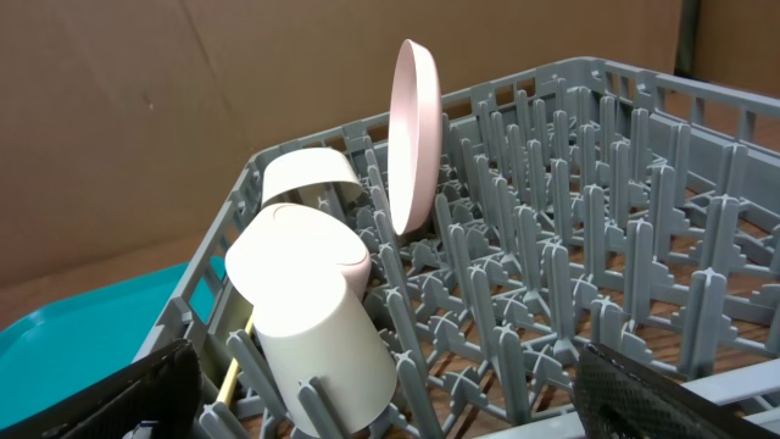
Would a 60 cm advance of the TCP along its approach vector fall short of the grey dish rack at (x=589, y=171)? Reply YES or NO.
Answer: NO
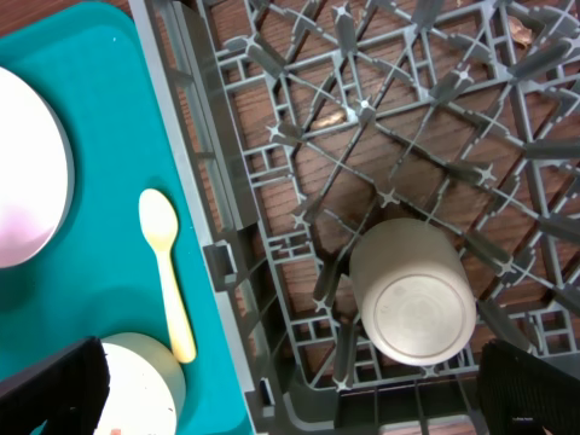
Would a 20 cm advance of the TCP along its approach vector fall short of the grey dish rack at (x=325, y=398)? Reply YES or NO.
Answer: NO
